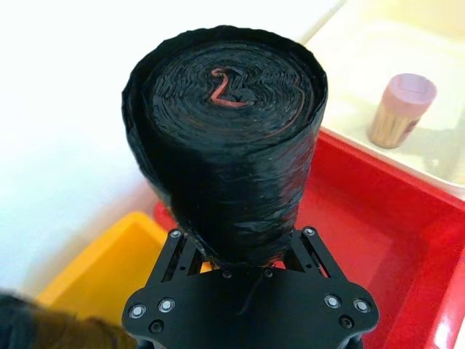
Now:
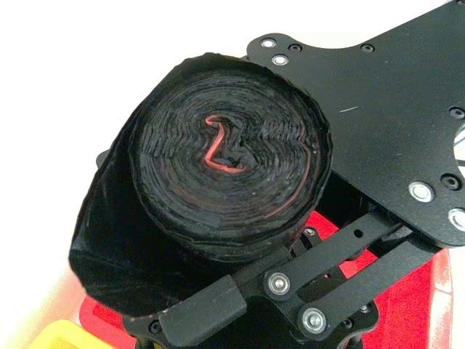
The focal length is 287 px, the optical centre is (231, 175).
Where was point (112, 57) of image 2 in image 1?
[211, 15]
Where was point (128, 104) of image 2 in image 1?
hidden
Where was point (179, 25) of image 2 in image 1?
out of view
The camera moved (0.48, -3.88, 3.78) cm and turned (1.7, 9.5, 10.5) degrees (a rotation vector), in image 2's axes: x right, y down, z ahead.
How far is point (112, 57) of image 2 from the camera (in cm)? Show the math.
In image 1: (211, 15)
Lens distortion: small
Without the rotation = (211, 15) rotated by (-1.7, -9.5, -10.5) degrees = (134, 32)
Shift in y = 32 - 57 = -25 px
Pixels from centre = 32 - 175 = -143 px
Depth = (focal length × move down - pixels from centre × move ahead) / shift = (287 × (-3.88) - (-143) × 3.78) / (-25) = (-1113.56 - (-540.54)) / (-25) = -573.02 / (-25) = 22.9 cm
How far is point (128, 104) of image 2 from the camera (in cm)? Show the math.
In image 1: hidden, so can't triangulate
Depth ≈ 25.5 cm
